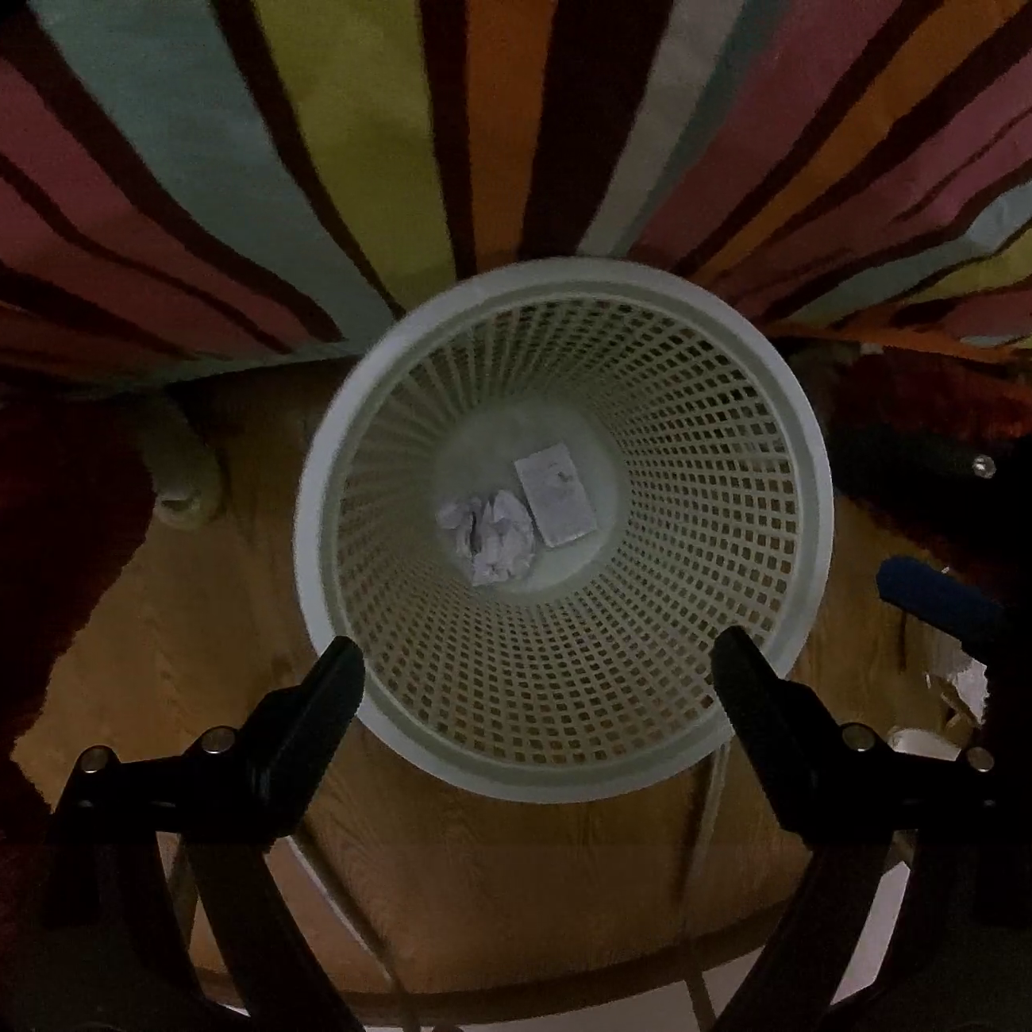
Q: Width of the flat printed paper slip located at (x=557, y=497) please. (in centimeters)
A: Something like 4.8 cm.
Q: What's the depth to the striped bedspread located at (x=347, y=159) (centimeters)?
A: 9.1 cm or so.
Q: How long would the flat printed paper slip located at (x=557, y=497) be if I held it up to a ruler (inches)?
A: 3.2 in, roughly.
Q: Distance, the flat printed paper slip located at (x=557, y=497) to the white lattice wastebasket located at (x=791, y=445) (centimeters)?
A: It's about 21.4 cm.
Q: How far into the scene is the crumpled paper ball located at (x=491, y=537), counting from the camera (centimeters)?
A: 38.0 cm.
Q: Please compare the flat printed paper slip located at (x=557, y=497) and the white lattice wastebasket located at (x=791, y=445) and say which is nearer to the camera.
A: Looks like the white lattice wastebasket.
